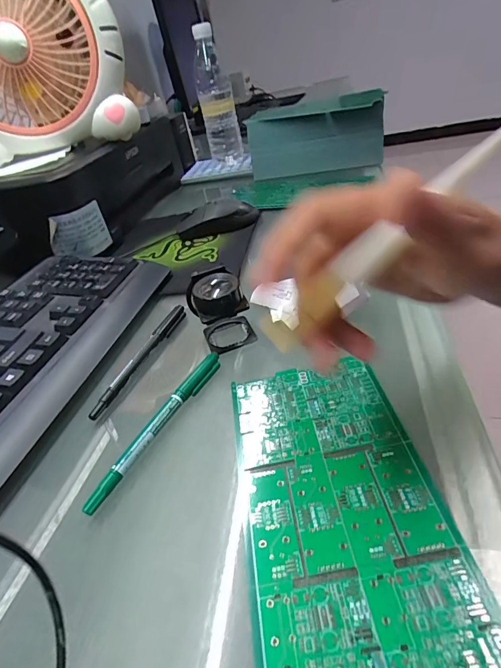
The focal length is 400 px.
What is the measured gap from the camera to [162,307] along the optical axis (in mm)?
419

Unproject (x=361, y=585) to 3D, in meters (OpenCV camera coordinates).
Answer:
(0.049, 0.110, 0.175)

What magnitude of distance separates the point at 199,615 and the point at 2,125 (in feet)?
1.98

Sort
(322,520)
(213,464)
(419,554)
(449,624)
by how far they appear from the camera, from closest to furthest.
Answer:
(449,624) < (419,554) < (322,520) < (213,464)

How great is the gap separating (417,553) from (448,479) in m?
0.05

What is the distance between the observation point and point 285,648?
162 millimetres

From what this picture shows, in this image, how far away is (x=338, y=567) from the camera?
0.598ft

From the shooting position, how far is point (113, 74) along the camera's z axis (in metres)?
0.55

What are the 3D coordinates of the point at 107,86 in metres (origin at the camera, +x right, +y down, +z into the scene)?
(-0.197, -0.342, 0.549)

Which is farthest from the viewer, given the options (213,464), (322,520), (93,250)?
(93,250)

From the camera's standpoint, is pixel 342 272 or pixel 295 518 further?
pixel 295 518

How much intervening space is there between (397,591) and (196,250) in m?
0.43

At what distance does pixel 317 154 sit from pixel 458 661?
2.175 feet

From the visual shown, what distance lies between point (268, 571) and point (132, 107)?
605 millimetres

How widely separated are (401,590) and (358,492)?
4.8 centimetres

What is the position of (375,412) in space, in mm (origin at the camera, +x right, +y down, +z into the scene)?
(79, 49, 250)

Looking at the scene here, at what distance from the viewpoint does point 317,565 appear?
18.5 cm

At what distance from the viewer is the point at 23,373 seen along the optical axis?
0.31 m

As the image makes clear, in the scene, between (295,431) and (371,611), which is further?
(295,431)

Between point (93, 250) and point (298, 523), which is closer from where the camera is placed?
point (298, 523)

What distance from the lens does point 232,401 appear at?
281mm

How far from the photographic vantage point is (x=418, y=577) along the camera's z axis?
173mm

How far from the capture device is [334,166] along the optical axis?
672mm
